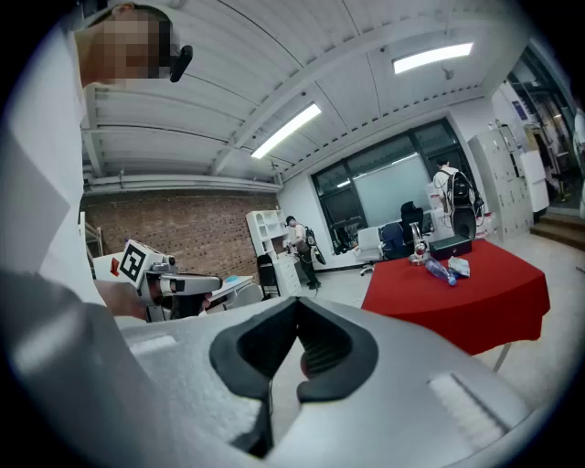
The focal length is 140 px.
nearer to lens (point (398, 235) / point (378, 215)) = point (398, 235)
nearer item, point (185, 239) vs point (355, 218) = point (185, 239)
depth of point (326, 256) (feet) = 10.9
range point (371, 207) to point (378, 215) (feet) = 0.8
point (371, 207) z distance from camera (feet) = 9.5
